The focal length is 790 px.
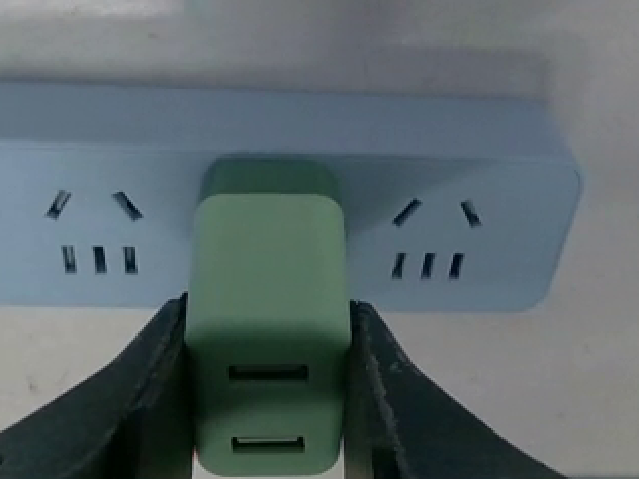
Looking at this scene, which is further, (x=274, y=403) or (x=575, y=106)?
(x=575, y=106)

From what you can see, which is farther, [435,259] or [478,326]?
[478,326]

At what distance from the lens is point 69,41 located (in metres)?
0.16

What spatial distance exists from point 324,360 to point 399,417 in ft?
0.10

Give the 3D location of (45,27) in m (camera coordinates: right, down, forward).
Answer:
(-0.055, -0.043, 0.158)

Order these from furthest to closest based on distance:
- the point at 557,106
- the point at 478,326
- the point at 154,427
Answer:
the point at 478,326 > the point at 557,106 > the point at 154,427

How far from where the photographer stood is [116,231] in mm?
159

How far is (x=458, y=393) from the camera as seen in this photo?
0.24 meters

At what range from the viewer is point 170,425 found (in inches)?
3.41

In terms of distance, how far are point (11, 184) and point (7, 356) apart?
8.8cm

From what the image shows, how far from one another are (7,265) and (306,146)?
6.7 centimetres

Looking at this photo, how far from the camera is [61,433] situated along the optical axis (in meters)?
0.09

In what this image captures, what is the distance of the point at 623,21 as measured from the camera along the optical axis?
0.17 meters

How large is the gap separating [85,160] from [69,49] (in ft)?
0.09

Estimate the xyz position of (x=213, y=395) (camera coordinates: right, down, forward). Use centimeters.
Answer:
(-1.3, 1.9, 9.6)

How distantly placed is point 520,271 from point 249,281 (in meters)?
0.07

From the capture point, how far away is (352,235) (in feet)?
0.54

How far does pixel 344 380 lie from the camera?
122 millimetres

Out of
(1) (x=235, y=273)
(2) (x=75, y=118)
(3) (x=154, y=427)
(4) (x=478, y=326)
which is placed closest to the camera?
(3) (x=154, y=427)

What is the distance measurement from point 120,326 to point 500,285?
10.3cm

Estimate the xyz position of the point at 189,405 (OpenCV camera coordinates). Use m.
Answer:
(-0.015, 0.019, 0.093)

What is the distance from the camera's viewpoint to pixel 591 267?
0.21 meters

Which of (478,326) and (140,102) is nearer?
(140,102)
